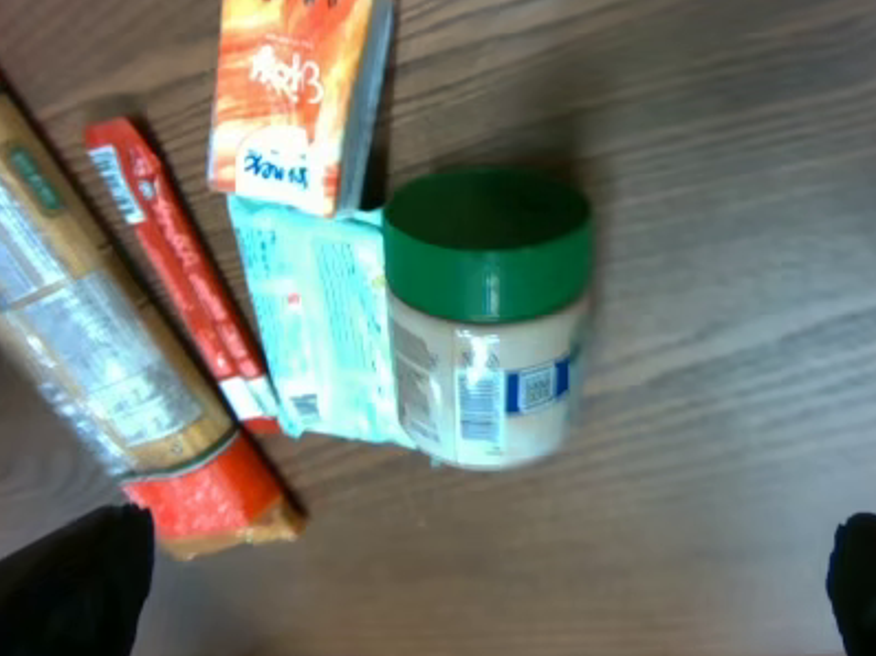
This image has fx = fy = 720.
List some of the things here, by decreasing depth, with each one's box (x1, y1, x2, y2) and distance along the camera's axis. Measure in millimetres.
- red spaghetti package: [86, 119, 280, 434]; 289 mm
- light blue packet: [227, 196, 414, 447]; 273 mm
- jar with green lid: [383, 167, 592, 469]; 197 mm

